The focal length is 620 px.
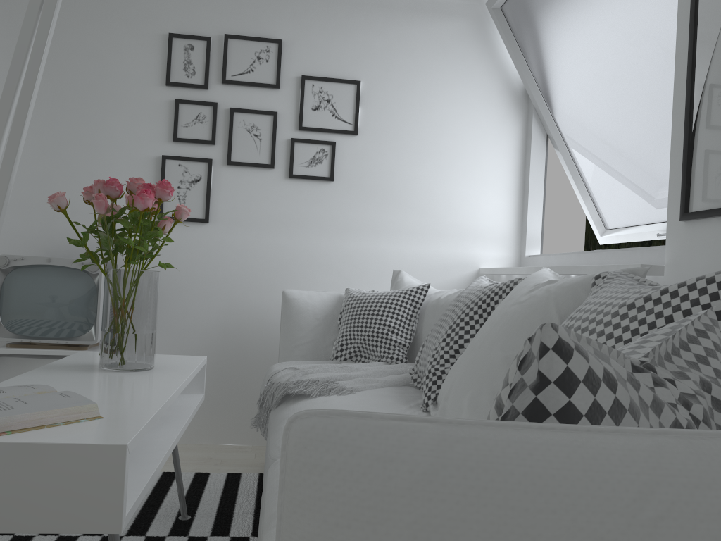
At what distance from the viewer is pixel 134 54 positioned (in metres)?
2.95

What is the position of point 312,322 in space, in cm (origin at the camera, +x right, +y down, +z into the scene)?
(-21, 23, 274)

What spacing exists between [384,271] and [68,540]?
177cm

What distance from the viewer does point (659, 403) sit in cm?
46

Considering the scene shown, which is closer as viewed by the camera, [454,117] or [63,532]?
[63,532]

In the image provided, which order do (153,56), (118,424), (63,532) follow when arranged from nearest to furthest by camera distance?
(63,532) < (118,424) < (153,56)

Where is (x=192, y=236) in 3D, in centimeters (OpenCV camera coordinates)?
(-80, -16, 298)

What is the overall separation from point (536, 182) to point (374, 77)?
0.96 meters

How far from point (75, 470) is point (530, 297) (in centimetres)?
108

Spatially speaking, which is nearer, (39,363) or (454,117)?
(39,363)

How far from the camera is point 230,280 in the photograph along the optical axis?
2999 mm

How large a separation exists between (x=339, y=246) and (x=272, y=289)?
39 centimetres

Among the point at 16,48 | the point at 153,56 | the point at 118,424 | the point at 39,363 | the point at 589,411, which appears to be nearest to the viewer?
the point at 589,411

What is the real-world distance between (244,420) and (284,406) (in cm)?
107

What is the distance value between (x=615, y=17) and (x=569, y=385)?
2322mm

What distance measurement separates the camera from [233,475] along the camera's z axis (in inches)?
101

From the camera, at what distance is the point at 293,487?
1.05ft

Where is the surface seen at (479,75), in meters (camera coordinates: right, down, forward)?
(0.60, -0.99, 3.16)

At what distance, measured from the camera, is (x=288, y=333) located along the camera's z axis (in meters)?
2.76

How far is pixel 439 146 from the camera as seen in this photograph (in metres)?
3.13

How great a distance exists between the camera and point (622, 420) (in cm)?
41

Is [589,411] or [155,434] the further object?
[155,434]

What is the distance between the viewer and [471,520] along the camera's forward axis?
293 millimetres
